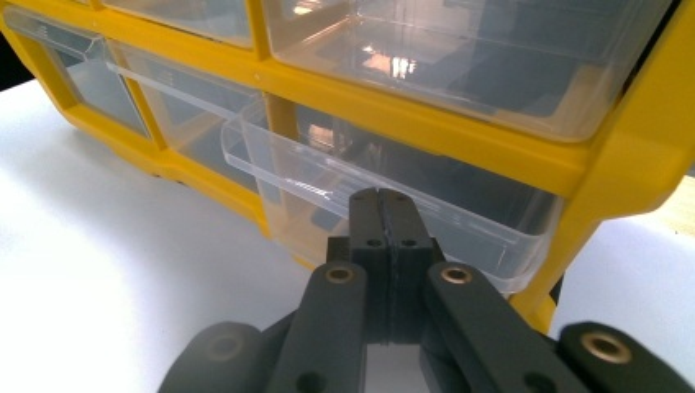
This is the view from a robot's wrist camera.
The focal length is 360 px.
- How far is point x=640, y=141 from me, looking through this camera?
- 7.8 cm
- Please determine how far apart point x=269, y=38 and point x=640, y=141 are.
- 11.8 cm
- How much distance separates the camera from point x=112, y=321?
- 18.8 cm
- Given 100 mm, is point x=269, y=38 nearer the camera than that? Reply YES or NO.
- NO
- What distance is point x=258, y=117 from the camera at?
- 15.4 cm
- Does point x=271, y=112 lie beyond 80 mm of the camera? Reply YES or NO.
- YES
